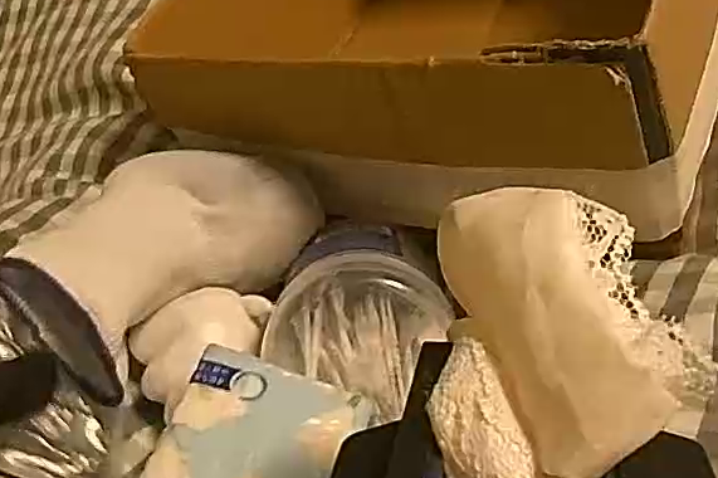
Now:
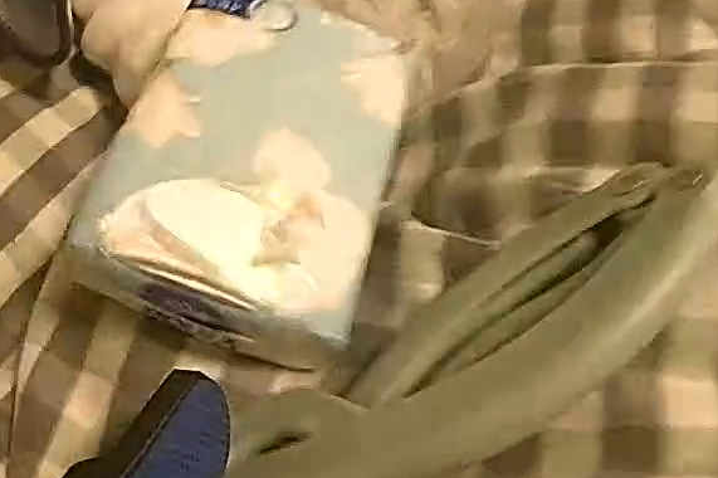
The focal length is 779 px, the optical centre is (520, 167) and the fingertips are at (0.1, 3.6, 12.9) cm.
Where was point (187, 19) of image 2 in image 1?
[187, 391]
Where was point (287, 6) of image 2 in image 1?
[259, 377]
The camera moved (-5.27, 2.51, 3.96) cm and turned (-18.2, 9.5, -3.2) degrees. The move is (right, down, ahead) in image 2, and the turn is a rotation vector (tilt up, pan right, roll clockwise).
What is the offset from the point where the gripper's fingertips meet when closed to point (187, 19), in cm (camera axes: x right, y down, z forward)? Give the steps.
Same point in image 1: (187, 391)
Lens distortion: too large to triangulate
Depth ≈ 14.0 cm
Right of the camera ≈ -6.5 cm
Down from the camera ≈ -2.9 cm
From the fingertips = (right, down, depth) - fingertips = (-6.5, -2.9, 14.0) - (0.1, 3.6, 12.9) = (-6.6, -6.5, 1.1) cm
Would the fingertips close on that exact spot? no
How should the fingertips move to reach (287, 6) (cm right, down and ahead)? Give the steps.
Same point in image 1: (259, 377)
Lens distortion: large, but it mostly cancels out here
Without the rotation = (259, 377) rotated by (18.2, -9.5, 3.2) degrees = (111, 111)
Disparity in x = 111 - 287 = -176 px
Pixels from centre = 111 - 520 = -409 px
Depth = (focal length * move right - pixels from centre * move ahead) / disparity = (779 * (-5.27) - (-409) * 3.96) / (-176) = (-4105.33 - (-1619.64)) / (-176) = -2485.69 / (-176) = 14.1 cm
Right of the camera ≈ -4.4 cm
Down from the camera ≈ -3.0 cm
From the fingertips = (right, down, depth) - fingertips = (-4.4, -3.0, 14.1) - (0.1, 3.6, 12.9) = (-4.5, -6.6, 1.2) cm
Would the fingertips close on that exact spot? no
